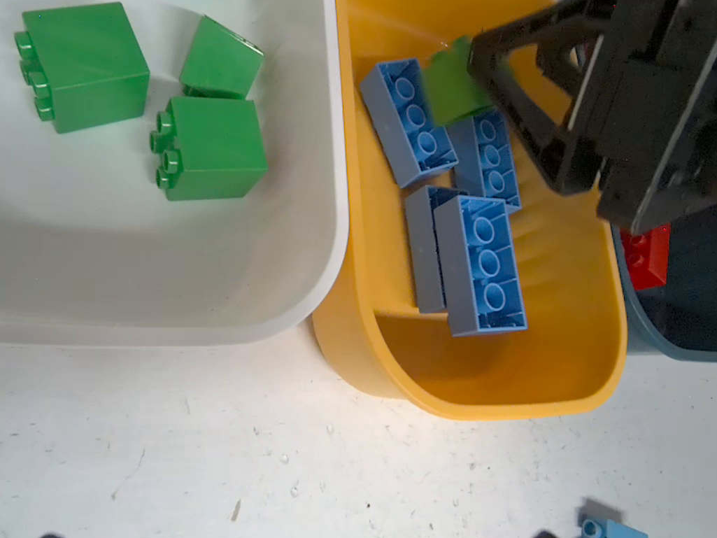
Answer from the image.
I'd like to know the width of the green lego at column 84, row 66. Report lengths in centimetres. Answer: 5 cm wide.
Need depth of the green brick at column 219, row 72 from the camera. Report lengths in centimetres. Answer: 22 cm, roughly.
How far does the blue brick at column 415, row 145 sit from the green brick at column 219, row 72? Report lengths in centimetres. Answer: Around 11 cm, point to point.
Estimate the distance from the camera to the blue brick at column 415, row 145. Report lengths in centimetres. Answer: It's 27 cm away.
distance camera the green lego at column 84, row 66
Report lengths in centimetres. Answer: Somewhere near 18 cm.
